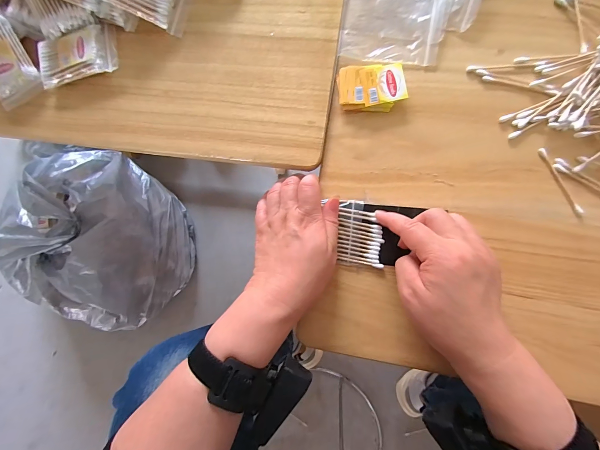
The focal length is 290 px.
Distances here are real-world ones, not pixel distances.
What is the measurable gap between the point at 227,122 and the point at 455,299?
0.28 m

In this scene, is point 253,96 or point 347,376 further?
point 347,376

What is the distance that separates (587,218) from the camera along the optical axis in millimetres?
277

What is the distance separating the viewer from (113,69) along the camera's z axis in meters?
0.33

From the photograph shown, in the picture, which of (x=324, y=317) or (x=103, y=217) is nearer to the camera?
(x=324, y=317)

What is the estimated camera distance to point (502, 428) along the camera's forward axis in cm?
21.6

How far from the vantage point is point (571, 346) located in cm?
27.2

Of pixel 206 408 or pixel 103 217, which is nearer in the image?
pixel 206 408

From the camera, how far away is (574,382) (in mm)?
265

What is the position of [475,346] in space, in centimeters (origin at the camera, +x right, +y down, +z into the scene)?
(12.8, 8.8, 21.3)

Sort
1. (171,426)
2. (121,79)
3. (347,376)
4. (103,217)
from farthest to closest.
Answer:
1. (347,376)
2. (103,217)
3. (121,79)
4. (171,426)

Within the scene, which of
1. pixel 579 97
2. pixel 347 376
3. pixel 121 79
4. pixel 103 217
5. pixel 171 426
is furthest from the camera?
pixel 347 376

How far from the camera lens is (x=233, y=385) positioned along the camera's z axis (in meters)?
0.23

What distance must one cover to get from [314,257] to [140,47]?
1.034ft

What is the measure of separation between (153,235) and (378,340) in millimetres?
665

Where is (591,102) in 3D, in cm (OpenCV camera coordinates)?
(26.6, -11.2, 26.6)

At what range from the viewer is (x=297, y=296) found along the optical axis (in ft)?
0.82

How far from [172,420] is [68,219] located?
0.58 meters

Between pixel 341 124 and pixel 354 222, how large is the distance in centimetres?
10.6

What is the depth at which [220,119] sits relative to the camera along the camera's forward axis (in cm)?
32.2

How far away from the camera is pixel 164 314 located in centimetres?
88.6

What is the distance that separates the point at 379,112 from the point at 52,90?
38.7 centimetres

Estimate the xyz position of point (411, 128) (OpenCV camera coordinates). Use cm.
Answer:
(11.5, -9.9, 29.9)
